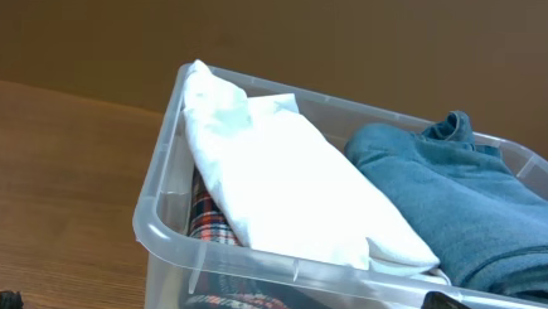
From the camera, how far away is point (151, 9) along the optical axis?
531mm

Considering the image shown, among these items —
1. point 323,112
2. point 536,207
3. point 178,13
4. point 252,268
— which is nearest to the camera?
point 252,268

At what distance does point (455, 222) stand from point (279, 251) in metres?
0.148

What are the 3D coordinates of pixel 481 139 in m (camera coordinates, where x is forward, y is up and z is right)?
(0.471, 0.016, 0.222)

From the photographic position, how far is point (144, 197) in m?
0.182

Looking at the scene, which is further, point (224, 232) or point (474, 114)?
point (474, 114)

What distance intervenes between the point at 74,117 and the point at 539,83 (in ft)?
2.235

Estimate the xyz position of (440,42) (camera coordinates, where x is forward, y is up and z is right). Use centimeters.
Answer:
(61.3, 15.8, 23.2)

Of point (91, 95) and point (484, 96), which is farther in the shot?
point (484, 96)

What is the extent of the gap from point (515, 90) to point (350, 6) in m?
0.299

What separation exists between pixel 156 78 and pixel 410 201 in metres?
0.397

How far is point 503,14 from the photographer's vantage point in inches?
23.87

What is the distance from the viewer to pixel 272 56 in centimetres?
58.7

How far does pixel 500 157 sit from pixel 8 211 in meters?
0.474

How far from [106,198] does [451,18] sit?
514 mm

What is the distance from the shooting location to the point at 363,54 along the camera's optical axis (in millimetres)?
606

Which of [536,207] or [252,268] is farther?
[536,207]

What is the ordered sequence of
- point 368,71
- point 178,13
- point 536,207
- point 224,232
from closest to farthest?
point 224,232 < point 536,207 < point 178,13 < point 368,71

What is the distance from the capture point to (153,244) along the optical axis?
6.46 inches

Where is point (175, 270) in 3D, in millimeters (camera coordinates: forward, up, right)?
(175, -51, -44)

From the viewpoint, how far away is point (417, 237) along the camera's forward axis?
0.275 m

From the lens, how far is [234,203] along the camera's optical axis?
243 millimetres

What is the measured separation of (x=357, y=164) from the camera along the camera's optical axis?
15.42 inches
